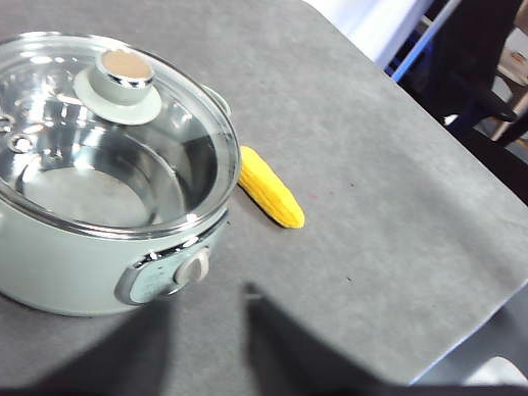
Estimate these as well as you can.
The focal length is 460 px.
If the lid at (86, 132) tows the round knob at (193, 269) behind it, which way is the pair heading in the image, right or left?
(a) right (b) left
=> b
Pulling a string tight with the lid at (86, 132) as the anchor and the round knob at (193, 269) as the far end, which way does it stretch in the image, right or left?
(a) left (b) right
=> b
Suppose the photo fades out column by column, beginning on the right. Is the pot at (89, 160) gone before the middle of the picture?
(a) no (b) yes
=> a
